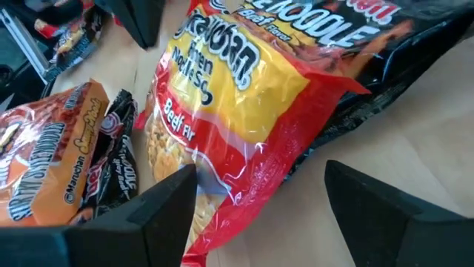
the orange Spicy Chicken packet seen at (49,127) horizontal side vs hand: left
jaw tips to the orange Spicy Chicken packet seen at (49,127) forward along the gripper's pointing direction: 2.7 inches
